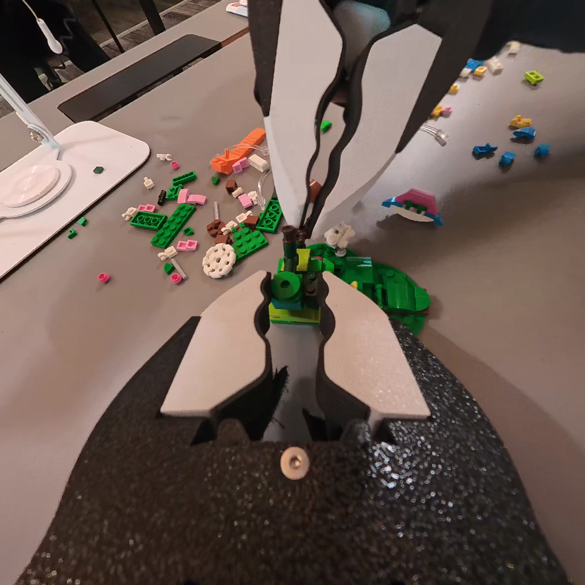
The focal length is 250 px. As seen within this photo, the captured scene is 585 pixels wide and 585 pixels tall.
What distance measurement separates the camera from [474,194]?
0.622ft

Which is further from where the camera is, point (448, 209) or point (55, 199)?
point (55, 199)

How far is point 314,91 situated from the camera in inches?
4.09

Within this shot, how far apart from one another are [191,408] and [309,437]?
0.092 m

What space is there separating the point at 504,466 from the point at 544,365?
0.394 ft

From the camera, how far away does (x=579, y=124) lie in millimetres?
206

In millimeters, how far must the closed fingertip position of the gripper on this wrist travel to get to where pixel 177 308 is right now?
96

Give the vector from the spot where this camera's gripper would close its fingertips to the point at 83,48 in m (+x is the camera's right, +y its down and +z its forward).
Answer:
(-0.942, -1.093, 0.964)

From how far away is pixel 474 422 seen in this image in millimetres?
61

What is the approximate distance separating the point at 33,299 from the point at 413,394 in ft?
0.932

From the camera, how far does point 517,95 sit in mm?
234

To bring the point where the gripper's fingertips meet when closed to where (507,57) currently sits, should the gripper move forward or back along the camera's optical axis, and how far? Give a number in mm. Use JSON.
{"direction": "forward", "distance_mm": 119}

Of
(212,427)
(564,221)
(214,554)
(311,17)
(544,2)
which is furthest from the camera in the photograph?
(564,221)

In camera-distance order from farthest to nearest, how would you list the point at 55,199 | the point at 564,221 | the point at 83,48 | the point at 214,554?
1. the point at 83,48
2. the point at 55,199
3. the point at 564,221
4. the point at 214,554

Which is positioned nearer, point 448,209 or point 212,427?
point 212,427

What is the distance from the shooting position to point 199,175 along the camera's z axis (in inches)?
9.76

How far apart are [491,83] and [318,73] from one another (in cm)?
26.8

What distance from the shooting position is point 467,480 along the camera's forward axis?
0.166ft

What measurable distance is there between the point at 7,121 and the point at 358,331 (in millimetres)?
599

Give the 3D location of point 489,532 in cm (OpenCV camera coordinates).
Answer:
(3.3, 4.0, 4.1)

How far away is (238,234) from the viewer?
0.199 m

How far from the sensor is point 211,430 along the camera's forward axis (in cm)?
6.4

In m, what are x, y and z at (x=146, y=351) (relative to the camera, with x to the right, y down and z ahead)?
(-0.100, 0.040, 0.169)

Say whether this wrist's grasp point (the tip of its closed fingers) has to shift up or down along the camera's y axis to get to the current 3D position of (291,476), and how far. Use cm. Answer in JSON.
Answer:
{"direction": "down", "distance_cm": 4.8}

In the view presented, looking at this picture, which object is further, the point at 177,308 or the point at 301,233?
the point at 177,308

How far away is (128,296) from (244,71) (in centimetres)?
34.4

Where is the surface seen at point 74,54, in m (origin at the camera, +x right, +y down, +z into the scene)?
(-0.980, -1.067, 1.102)
